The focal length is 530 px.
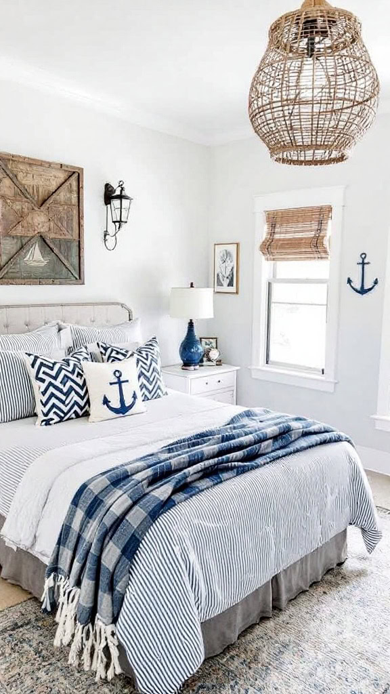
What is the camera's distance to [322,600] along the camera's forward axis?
2455 millimetres

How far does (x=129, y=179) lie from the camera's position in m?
4.28

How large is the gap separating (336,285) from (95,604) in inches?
119

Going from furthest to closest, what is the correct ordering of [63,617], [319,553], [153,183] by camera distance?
[153,183] → [319,553] → [63,617]

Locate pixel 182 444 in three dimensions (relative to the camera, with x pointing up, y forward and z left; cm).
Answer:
(-44, 240, 6)

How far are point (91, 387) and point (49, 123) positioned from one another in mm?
1988

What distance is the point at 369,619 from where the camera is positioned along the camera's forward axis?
91.4 inches

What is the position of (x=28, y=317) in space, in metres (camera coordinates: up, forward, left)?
(0.20, 3.61, 1.14)

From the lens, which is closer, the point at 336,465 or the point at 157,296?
the point at 336,465

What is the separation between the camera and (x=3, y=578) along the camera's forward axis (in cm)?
255

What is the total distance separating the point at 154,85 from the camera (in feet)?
12.0

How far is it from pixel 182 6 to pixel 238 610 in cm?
277

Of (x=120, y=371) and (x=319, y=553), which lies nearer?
(x=319, y=553)

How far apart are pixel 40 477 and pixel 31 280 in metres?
1.79

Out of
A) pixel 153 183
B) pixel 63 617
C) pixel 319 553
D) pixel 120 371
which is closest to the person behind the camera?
pixel 63 617

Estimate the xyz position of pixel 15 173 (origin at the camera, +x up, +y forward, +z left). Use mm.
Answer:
(1160, 3525, 1197)

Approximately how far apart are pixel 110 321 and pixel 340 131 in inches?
104

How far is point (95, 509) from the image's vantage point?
1992mm

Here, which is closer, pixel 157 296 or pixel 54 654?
pixel 54 654

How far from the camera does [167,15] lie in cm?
267

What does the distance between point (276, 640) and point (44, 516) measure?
1085mm

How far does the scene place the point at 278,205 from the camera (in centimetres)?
445

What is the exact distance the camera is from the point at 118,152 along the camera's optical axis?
13.7 feet
